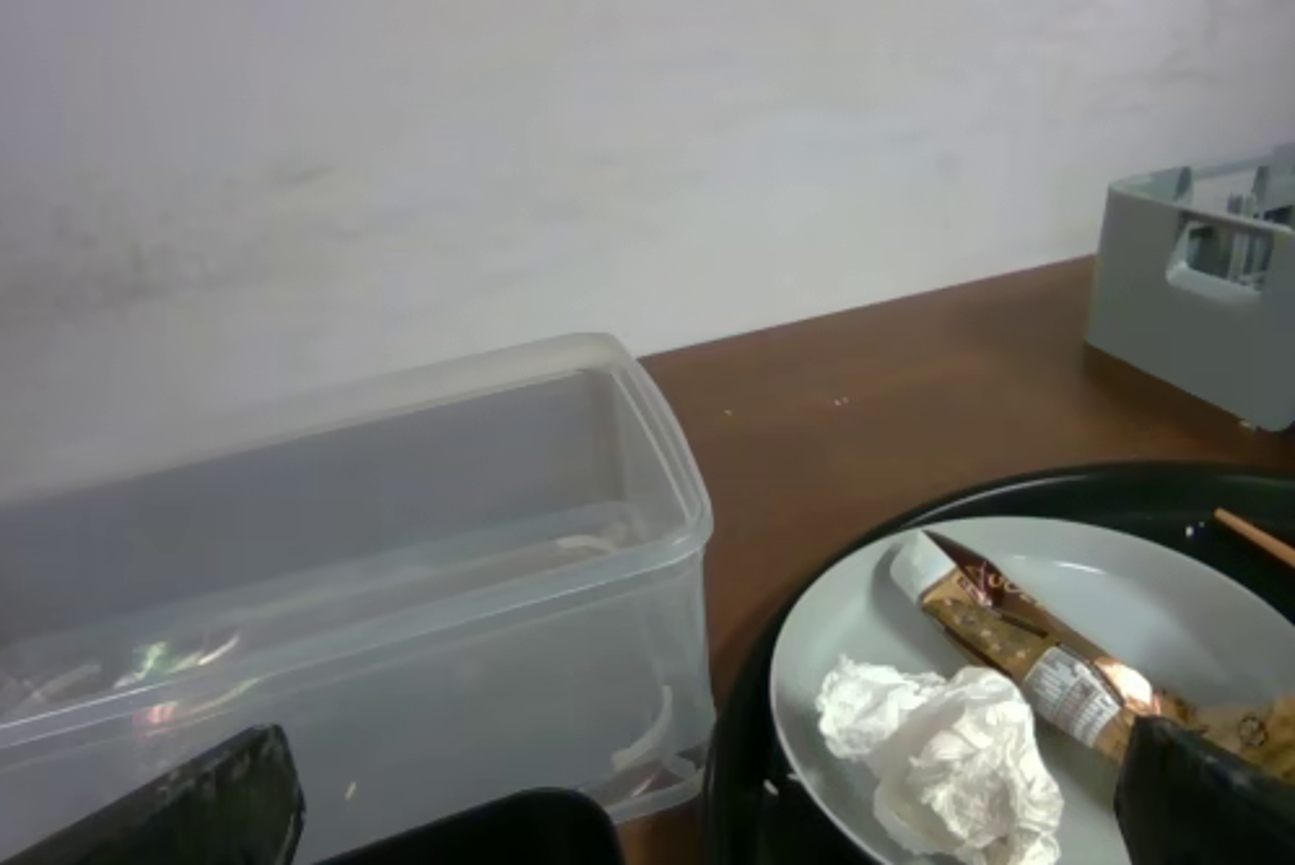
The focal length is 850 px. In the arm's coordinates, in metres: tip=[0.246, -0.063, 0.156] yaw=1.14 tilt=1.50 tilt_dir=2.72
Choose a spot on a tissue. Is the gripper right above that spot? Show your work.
Tissue: at (948, 764)
Spot straight below the gripper: below the image
Gap right in the image ≈ 0.055 m
Gap up in the image ≈ 0.106 m
Image right, in the arm's axes = (cos(yaw), sin(yaw)) = (cos(1.14), sin(1.14)) = (0.418, 0.909)
Image up, in the arm's axes = (-sin(yaw), cos(yaw)) = (-0.909, 0.418)
Move = gap right · image right + gap up · image up = 0.055 · (0.418, 0.909) + 0.106 · (-0.909, 0.418) = (-0.073, 0.094) m
Goal = tip + move = (0.246, -0.063) + (-0.073, 0.094) = (0.173, 0.031) m
Length of the move = √((-0.073)² + 0.094²) = 0.119 m
Lined up (within 0.02 m)? 0.119 ≥ 0.02, so no
